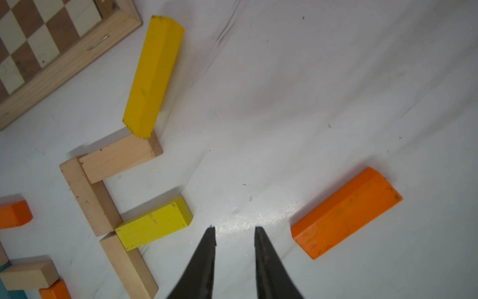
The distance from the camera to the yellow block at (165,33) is 12.7 cm.
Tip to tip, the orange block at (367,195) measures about 8.8 cm.
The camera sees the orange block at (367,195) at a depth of 13.5 cm.
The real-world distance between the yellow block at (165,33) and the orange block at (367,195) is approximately 20.0 cm.
